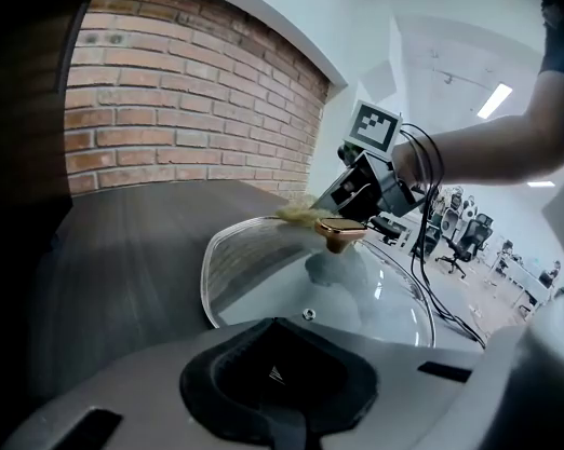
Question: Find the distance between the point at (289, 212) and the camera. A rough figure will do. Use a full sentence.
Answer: Looking through the camera, the point at (289, 212) is about 25 cm away.

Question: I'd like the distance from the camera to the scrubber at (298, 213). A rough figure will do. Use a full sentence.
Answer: Relative to the camera, the scrubber at (298, 213) sits at a depth of 25 cm.

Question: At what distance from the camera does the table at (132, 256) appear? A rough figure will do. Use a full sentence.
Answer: The camera is separated from the table at (132, 256) by 15 cm.

